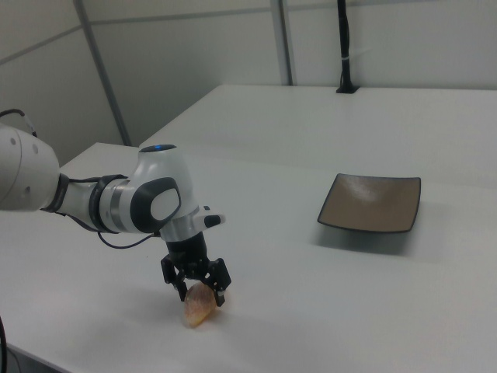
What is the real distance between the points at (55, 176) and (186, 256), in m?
0.343
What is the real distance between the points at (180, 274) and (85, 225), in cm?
22.0
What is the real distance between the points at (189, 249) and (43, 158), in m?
0.366
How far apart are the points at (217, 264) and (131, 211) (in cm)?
22.5
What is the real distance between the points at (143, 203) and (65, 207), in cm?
13.2
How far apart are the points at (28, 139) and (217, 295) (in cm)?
49.3
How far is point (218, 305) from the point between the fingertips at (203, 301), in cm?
4.9
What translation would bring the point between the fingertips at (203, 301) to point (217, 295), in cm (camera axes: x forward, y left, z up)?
-4.2, -3.2, 2.1
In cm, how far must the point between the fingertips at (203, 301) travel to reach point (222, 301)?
5.8
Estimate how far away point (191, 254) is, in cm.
90.8
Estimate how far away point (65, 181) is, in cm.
78.0
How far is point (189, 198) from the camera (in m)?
0.883
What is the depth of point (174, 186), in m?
0.830
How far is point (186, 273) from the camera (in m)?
0.957
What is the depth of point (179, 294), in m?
0.996
